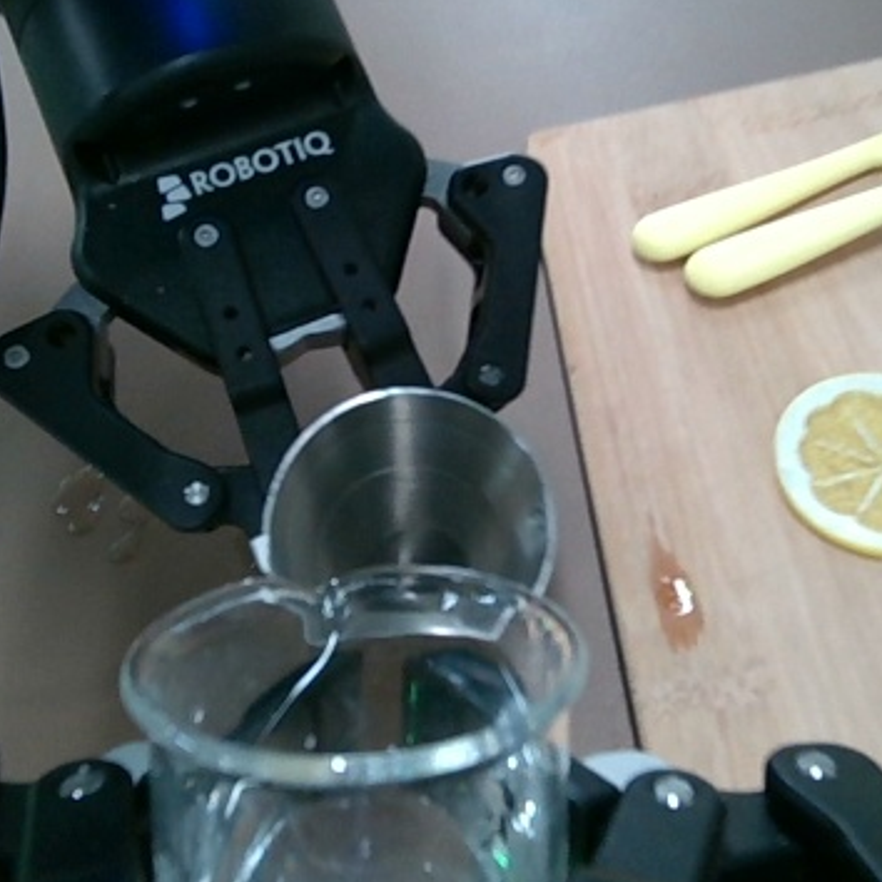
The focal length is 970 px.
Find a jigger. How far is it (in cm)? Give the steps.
Location: (402, 492)
Edge pixels: (272, 482), (546, 491)
Size in pixels = sqrt((546 - 272)**2 + (491 - 482)**2) = 274 px
Physical size ~ 5.1 cm
Depth = focal length * physical size / size in pixels = 970 * 5.1 / 274 = 18.1 cm
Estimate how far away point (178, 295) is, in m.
0.196
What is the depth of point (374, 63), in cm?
49.1
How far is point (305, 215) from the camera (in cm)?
20.1
